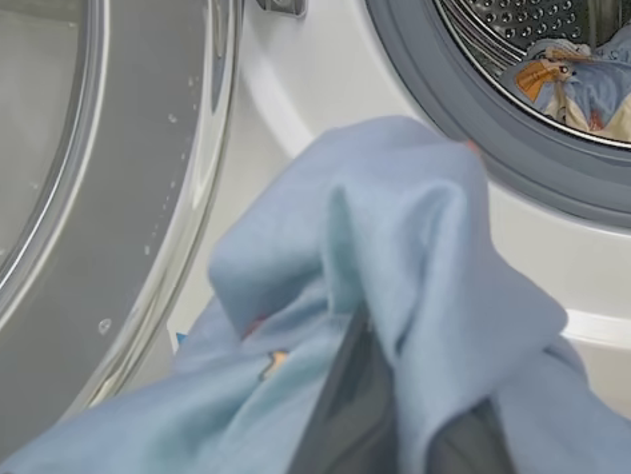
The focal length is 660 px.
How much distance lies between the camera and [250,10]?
0.332 m

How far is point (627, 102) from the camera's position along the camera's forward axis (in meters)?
0.432

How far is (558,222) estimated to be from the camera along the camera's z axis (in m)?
0.352

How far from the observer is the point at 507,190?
1.149ft

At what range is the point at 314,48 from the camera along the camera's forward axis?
0.336m

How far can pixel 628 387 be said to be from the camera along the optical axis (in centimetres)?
38.7

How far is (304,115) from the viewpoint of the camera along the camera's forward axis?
0.361 m

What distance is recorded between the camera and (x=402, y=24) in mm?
312

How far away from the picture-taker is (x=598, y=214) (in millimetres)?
341
